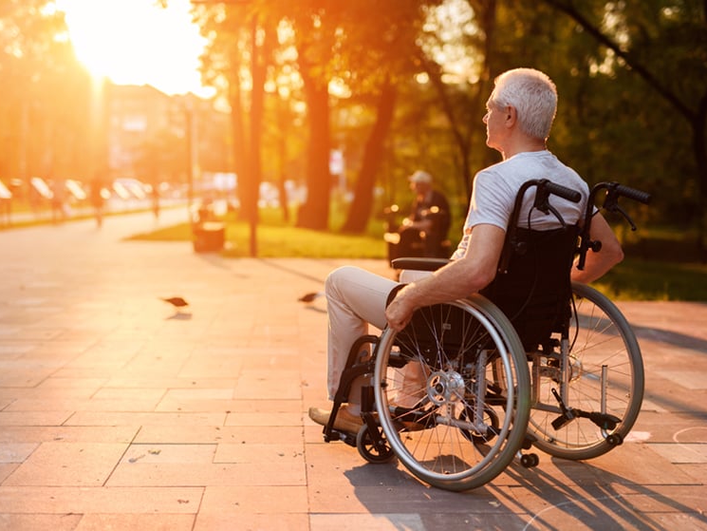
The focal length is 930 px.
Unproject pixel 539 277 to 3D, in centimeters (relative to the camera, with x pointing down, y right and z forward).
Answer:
(5, 72, 360)

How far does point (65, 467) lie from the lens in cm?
393

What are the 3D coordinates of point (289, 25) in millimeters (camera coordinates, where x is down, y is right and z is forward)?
(-3409, -903, 13134)

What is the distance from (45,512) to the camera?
3.37m

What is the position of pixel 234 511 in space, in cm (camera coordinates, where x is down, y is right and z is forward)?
(91, -44, 341)

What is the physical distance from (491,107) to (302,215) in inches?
1028

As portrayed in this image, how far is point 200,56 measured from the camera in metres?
22.4

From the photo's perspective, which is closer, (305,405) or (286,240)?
(305,405)

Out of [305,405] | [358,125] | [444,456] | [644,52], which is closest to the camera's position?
[444,456]

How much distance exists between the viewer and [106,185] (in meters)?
68.0

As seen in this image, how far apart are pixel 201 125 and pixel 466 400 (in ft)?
212

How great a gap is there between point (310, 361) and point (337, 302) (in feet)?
7.81

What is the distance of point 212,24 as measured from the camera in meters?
14.5

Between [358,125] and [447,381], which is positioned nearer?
[447,381]

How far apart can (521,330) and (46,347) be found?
14.5 feet

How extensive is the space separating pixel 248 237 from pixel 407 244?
34.5ft

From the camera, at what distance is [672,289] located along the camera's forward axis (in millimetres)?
12566

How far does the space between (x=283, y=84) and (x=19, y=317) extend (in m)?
27.3

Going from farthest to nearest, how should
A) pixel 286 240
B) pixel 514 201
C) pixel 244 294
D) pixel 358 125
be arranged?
1. pixel 358 125
2. pixel 286 240
3. pixel 244 294
4. pixel 514 201

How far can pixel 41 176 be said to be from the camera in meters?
74.6

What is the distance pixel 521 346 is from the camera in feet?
11.1

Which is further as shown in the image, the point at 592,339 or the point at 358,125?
the point at 358,125

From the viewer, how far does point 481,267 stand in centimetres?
341
